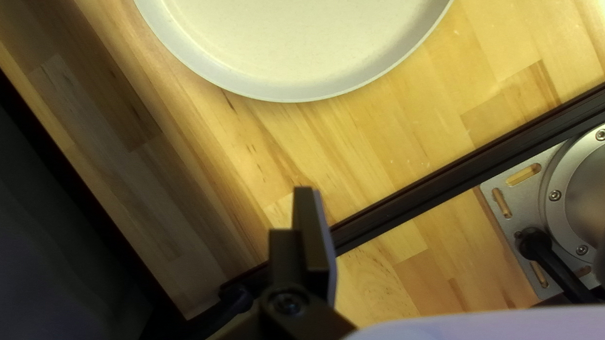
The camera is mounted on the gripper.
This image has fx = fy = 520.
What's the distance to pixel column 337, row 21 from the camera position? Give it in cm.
40cm

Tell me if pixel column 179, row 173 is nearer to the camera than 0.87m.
yep

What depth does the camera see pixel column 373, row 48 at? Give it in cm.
40cm

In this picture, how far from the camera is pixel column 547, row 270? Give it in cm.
44cm

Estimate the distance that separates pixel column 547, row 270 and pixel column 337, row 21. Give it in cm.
27cm

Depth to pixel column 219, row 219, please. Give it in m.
0.44m

